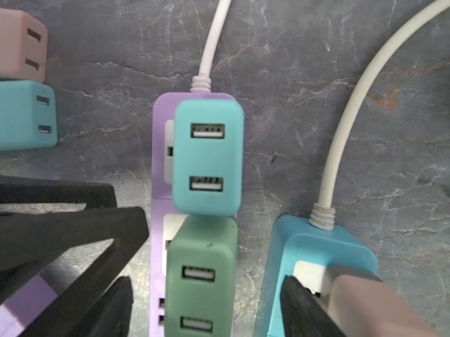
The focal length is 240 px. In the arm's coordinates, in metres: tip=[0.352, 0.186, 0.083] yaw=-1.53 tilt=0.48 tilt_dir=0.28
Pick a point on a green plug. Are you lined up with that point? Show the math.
Green plug: at (200, 288)
Going straight down, the gripper lands at: (202, 290)
Gap right in the image ≈ 0.000 m
Gap up in the image ≈ 0.004 m
Image right, in the arm's axes = (cos(yaw), sin(yaw)) = (cos(-1.53), sin(-1.53)) = (0.041, -0.999)
Image up, in the arm's axes = (-sin(yaw), cos(yaw)) = (0.999, 0.041)
Move = gap right * image right + gap up * image up = 0.000 * (0.041, -0.999) + 0.004 * (0.999, 0.041) = (0.004, 0.000) m
Target = tip + move = (0.352, 0.186) + (0.004, 0.000) = (0.356, 0.186) m
Distance to move = sqrt(0.004^2 + 0.000^2) = 0.004 m
Lined up (within 0.02 m)? 0.004 < 0.02, so yes
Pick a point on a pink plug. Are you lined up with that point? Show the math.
Pink plug: at (379, 317)
Going straight down, the gripper lands at: (202, 290)
Gap right in the image ≈ 0.066 m
Gap up in the image ≈ -0.007 m
Image right, in the arm's axes = (cos(yaw), sin(yaw)) = (cos(-1.53), sin(-1.53)) = (0.041, -0.999)
Image up, in the arm's axes = (-sin(yaw), cos(yaw)) = (0.999, 0.041)
Move = gap right * image right + gap up * image up = 0.066 * (0.041, -0.999) + (-0.007) * (0.999, 0.041) = (-0.004, -0.066) m
Target = tip + move = (0.352, 0.186) + (-0.004, -0.066) = (0.348, 0.120) m
Distance to move = sqrt((-0.004)^2 + (-0.066)^2) = 0.066 m
Lined up (within 0.02 m)? 0.066 >= 0.02, so no
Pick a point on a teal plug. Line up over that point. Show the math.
Teal plug: at (207, 158)
Going straight down, the gripper lands at: (202, 290)
Gap right in the image ≈ 0.003 m
Gap up in the image ≈ 0.049 m
Image right, in the arm's axes = (cos(yaw), sin(yaw)) = (cos(-1.53), sin(-1.53)) = (0.041, -0.999)
Image up, in the arm's axes = (-sin(yaw), cos(yaw)) = (0.999, 0.041)
Move = gap right * image right + gap up * image up = 0.003 * (0.041, -0.999) + 0.049 * (0.999, 0.041) = (0.049, -0.001) m
Target = tip + move = (0.352, 0.186) + (0.049, -0.001) = (0.401, 0.185) m
Distance to move = sqrt(0.049^2 + (-0.001)^2) = 0.049 m
Lined up to begin with (within 0.02 m)? 0.049 >= 0.02, so no
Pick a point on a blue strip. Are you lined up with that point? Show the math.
Blue strip: at (278, 262)
Going straight down, the gripper lands at: (202, 290)
Gap right in the image ≈ 0.038 m
Gap up in the image ≈ -0.008 m, ignoring height (the point only appears above the landing spot because of the viewpoint)
Image right, in the arm's axes = (cos(yaw), sin(yaw)) = (cos(-1.53), sin(-1.53)) = (0.041, -0.999)
Image up, in the arm's axes = (-sin(yaw), cos(yaw)) = (0.999, 0.041)
Move = gap right * image right + gap up * image up = 0.038 * (0.041, -0.999) + (-0.008) * (0.999, 0.041) = (-0.006, -0.038) m
Target = tip + move = (0.352, 0.186) + (-0.006, -0.038) = (0.346, 0.148) m
Distance to move = sqrt((-0.006)^2 + (-0.038)^2) = 0.038 m
Lined up (within 0.02 m)? 0.038 >= 0.02, so no
